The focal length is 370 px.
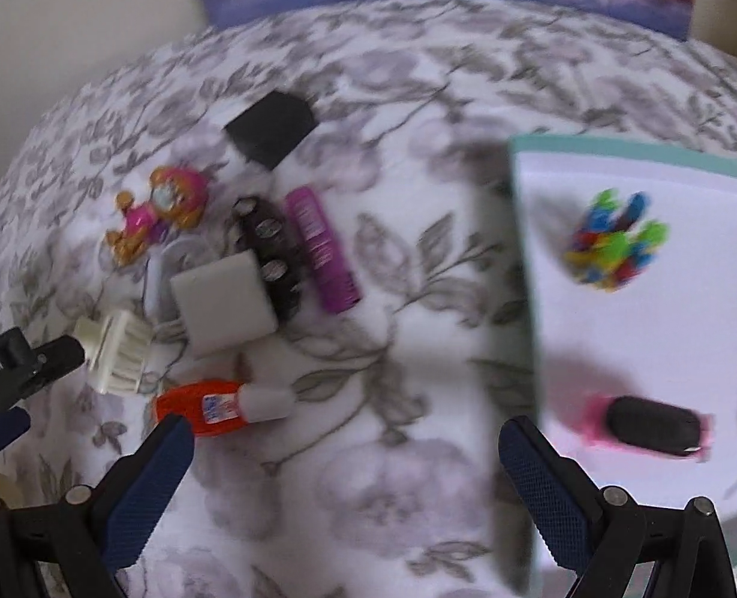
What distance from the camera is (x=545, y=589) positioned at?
11.4cm

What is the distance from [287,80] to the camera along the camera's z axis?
247 millimetres

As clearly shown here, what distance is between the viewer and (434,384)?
0.163m

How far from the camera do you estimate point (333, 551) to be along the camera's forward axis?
141 mm

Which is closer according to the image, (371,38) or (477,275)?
(477,275)

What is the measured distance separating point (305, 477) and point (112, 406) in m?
0.139

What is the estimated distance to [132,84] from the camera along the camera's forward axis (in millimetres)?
355

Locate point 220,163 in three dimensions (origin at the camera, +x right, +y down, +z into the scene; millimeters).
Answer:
(-108, -102, 245)

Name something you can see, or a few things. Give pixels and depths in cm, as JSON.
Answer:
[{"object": "black box", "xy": [271, 127], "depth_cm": 20.8}, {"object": "black battery strip", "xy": [268, 253], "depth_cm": 17.0}, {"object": "cream clip", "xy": [115, 352], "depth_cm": 16.9}, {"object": "purple tube", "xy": [322, 250], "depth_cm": 18.7}, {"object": "red glue bottle", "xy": [223, 405], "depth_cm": 15.7}, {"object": "pink doll", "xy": [160, 214], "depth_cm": 20.4}]

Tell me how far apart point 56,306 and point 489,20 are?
0.468 meters

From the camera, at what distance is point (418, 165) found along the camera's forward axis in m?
0.209

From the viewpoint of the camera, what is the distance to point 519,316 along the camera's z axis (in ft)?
0.548

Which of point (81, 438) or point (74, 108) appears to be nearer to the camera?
point (81, 438)

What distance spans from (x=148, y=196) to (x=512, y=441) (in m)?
0.295

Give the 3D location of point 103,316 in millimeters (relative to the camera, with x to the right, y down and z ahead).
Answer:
(-189, 11, 215)

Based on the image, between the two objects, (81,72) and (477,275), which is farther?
(81,72)

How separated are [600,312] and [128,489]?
19.7 cm

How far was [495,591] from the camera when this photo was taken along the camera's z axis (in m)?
0.121
